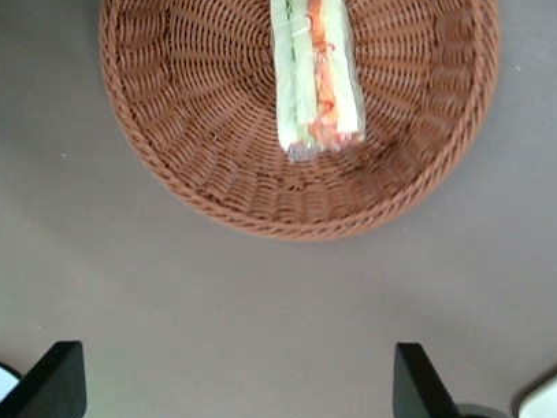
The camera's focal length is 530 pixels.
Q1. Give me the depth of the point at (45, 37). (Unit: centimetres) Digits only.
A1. 46.0

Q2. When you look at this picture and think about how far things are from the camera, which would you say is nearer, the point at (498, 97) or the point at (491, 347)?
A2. point at (498, 97)

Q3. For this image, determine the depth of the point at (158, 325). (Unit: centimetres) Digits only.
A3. 57.5

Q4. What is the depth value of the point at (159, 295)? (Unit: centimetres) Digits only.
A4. 55.8

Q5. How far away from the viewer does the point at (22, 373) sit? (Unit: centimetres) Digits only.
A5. 63.2

